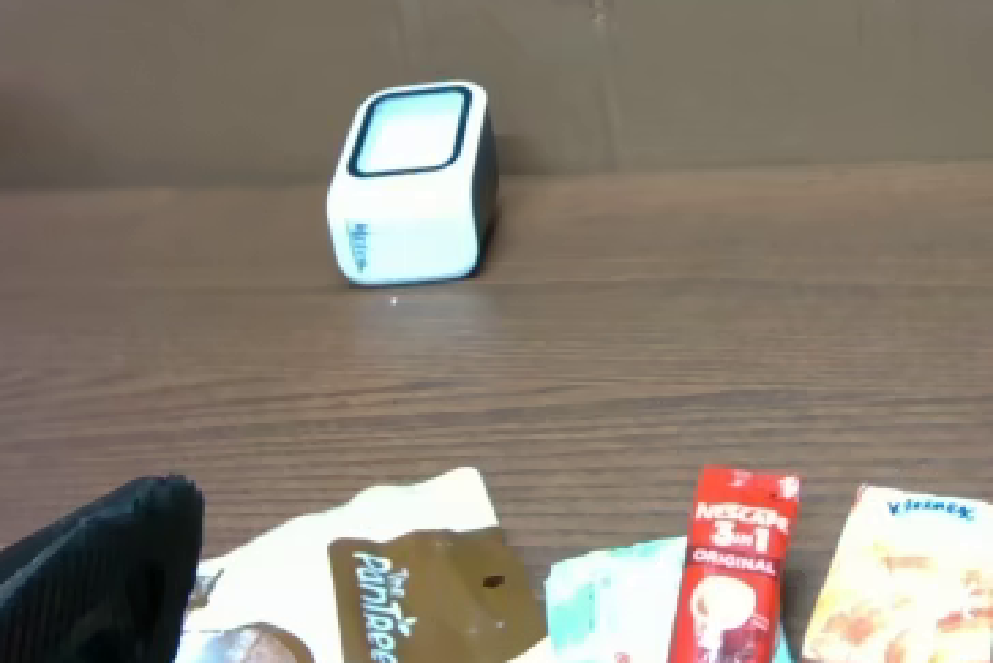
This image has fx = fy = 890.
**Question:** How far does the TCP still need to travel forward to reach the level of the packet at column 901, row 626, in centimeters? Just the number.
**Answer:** 11.4

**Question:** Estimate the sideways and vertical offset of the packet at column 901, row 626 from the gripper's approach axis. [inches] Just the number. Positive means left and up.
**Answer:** -3.2, -5.9

